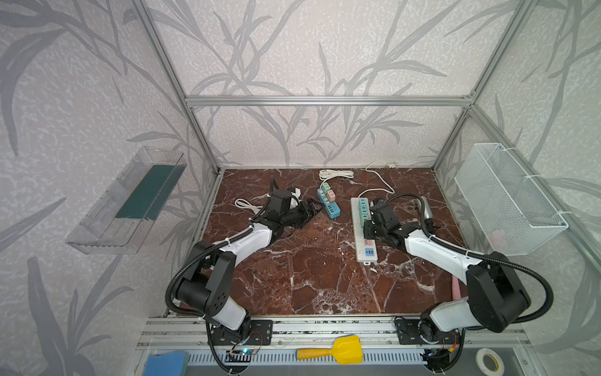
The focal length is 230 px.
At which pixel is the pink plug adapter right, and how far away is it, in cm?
(331, 195), 103.6 cm
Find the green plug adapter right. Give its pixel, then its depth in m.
(326, 187), 1.064 m
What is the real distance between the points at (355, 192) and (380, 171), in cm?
20.9
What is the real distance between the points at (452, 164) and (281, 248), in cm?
93.4
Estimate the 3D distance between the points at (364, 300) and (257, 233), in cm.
48.5
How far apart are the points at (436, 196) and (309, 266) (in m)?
0.719
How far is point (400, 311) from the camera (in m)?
0.802
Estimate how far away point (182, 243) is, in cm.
98.5
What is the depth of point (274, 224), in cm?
68.3
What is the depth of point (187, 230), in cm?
103.6
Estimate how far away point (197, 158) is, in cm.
111.9
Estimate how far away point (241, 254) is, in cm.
53.6
